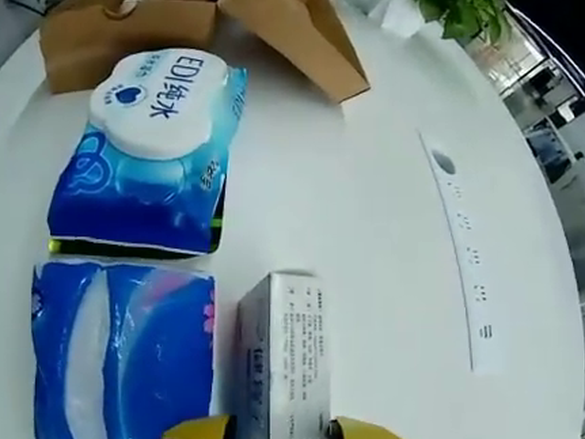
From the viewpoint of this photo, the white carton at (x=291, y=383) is 10.1 centimetres away.
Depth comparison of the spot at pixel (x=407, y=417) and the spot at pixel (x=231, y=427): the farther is the spot at pixel (x=407, y=417).
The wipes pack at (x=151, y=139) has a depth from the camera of 12.0 centimetres.
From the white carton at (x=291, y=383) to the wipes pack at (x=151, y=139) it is 12.5 centimetres.
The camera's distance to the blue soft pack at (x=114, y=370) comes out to 8.0 centimetres.
